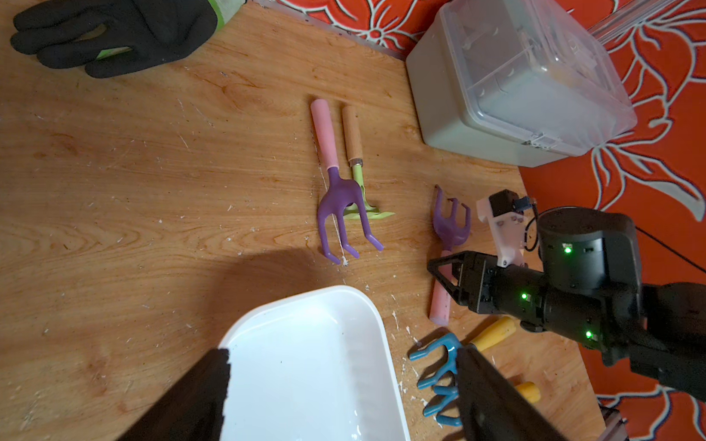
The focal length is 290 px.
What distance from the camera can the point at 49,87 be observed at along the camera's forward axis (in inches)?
9.36

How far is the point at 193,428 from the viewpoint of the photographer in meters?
0.078

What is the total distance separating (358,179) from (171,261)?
24.1 cm

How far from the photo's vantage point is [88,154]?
244 mm

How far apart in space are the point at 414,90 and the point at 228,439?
21.45 inches

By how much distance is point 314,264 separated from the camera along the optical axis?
0.345 metres

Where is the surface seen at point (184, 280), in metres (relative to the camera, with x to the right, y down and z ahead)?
(-0.157, 0.051, 0.266)

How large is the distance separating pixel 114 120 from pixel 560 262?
0.445m

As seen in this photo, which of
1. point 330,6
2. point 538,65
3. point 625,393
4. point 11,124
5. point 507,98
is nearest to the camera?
point 11,124

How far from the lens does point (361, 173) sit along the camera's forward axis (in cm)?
40.8

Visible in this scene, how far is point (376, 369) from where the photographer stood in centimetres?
30.3

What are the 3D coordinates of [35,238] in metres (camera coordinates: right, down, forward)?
(-0.248, 0.013, 0.214)

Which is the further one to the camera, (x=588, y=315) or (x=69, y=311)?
(x=588, y=315)

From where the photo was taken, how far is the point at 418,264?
44.5 centimetres

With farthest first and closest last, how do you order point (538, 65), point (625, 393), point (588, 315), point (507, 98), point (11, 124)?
point (625, 393)
point (507, 98)
point (538, 65)
point (588, 315)
point (11, 124)

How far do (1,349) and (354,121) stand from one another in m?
0.398

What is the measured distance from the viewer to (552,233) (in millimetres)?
286

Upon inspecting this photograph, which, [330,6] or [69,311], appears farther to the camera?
[330,6]

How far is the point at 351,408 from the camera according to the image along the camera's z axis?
1.063ft

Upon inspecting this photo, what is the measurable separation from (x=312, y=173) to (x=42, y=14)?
291 mm

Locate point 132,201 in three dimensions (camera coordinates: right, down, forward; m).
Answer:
(-0.204, -0.016, 0.256)

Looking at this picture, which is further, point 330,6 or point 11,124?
point 330,6

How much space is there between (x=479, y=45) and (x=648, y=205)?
490mm
